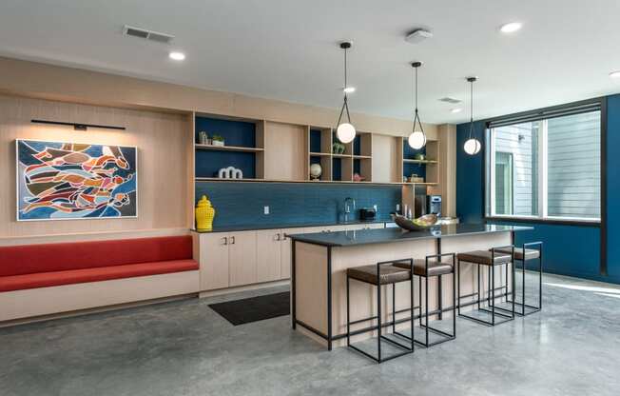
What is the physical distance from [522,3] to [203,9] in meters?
2.36

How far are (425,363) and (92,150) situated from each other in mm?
4214

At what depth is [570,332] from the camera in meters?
3.47

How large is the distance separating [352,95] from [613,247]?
13.8 feet

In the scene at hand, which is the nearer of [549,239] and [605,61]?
[605,61]

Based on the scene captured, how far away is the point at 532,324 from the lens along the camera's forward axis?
3703 mm

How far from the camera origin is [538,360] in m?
2.90

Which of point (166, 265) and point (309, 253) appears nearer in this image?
point (309, 253)

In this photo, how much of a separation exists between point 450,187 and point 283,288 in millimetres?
4077

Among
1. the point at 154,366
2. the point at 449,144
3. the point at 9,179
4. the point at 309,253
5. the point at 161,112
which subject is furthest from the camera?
the point at 449,144

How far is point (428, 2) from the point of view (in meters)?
2.79

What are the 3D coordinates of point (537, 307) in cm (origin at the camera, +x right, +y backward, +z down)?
(249, -418, 120)

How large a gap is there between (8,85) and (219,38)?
226cm

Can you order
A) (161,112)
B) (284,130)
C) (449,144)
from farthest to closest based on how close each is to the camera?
(449,144), (284,130), (161,112)

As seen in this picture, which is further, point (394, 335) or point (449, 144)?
point (449, 144)

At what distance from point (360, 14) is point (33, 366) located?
12.0 feet

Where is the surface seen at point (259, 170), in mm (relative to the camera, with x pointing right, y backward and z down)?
(-753, -5652, -401)

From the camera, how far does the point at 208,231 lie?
15.7ft

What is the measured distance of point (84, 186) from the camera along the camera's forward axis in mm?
4484

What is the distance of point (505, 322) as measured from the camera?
12.3 ft

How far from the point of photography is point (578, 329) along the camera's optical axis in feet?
11.6

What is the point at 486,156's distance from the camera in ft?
23.1

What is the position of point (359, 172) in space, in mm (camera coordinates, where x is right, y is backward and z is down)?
(897, -6859, -453)
